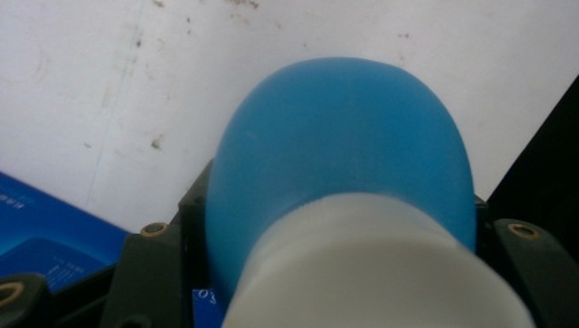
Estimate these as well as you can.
(1) From where this photo was taken, how far away is point [63, 178]? Report lengths in mm. Use a full sentence.
Solution: Point [63, 178] has a depth from the camera of 247 millimetres.
(2) Find the white cap. Give the pixel, then the depth in mm.
Solution: [381, 272], 54 millimetres
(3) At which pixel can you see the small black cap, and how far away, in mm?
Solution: The camera can't see the small black cap from here.
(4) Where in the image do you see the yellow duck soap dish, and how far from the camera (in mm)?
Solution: I don't see any yellow duck soap dish in this image.
